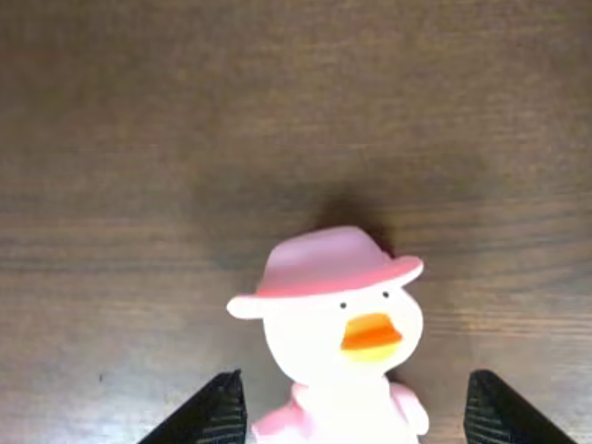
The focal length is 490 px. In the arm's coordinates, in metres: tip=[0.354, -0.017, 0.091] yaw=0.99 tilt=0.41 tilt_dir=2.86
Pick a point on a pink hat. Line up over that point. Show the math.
Pink hat: at (324, 262)
Where the gripper would land: (379, 323)
Gap right in the picture ≈ -0.018 m
Gap up in the picture ≈ 0.017 m
Picture right, in the arm's axes = (cos(yaw), sin(yaw)) = (cos(0.99), sin(0.99)) = (0.549, 0.836)
Picture up, in the arm's axes = (-sin(yaw), cos(yaw)) = (-0.836, 0.549)
Move = gap right * picture right + gap up * picture up = -0.018 * (0.549, 0.836) + 0.017 * (-0.836, 0.549) = (-0.024, -0.006) m
Target = tip + move = (0.354, -0.017) + (-0.024, -0.006) = (0.330, -0.023) m
Length of the move = sqrt((-0.024)^2 + (-0.006)^2) = 0.025 m
Lined up already (within 0.02 m)? 0.025 >= 0.02, so no
